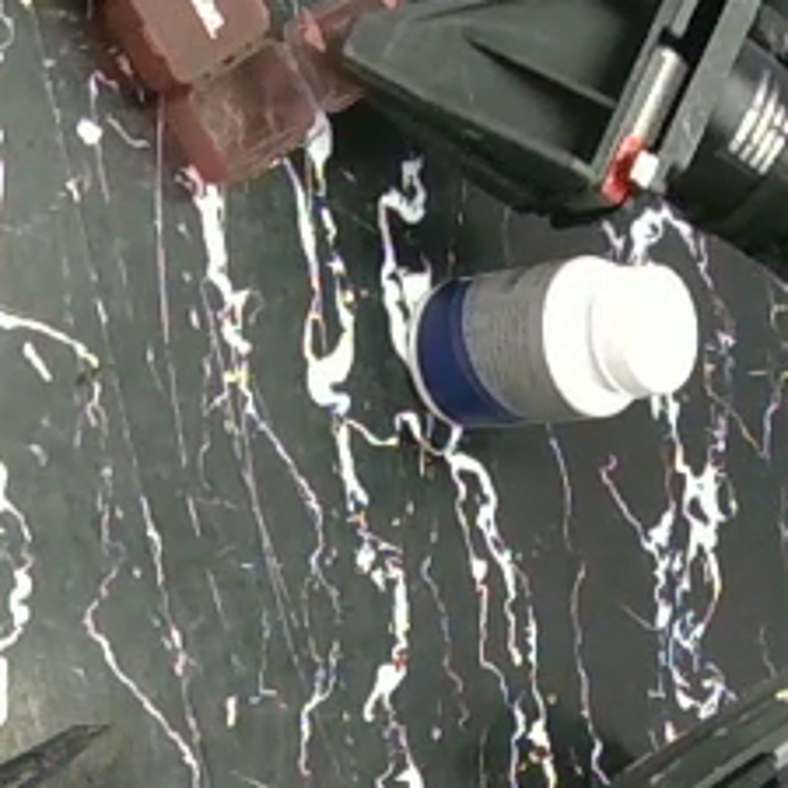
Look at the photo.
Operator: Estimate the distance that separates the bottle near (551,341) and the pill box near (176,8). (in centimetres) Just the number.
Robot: 13.7
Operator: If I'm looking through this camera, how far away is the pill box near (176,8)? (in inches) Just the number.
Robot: 14.2
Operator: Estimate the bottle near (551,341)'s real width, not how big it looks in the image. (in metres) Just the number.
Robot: 0.048
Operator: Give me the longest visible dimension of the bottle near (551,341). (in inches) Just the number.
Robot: 3.7
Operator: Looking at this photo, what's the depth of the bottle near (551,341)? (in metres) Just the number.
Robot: 0.414
